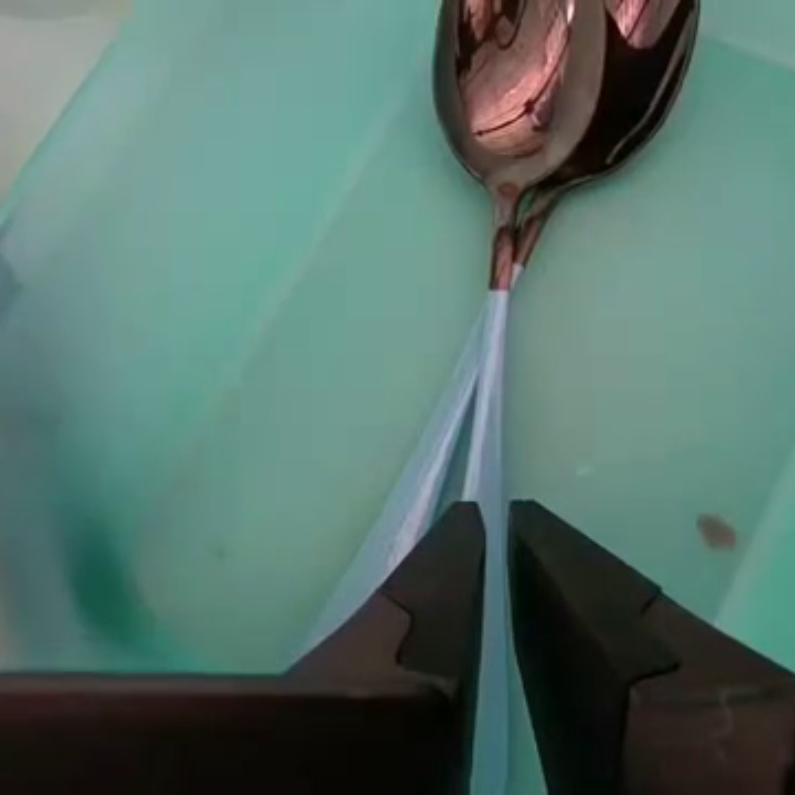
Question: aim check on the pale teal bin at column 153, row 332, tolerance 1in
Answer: No.

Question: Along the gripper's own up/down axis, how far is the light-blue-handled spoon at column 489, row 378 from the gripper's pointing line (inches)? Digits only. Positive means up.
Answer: 0.5

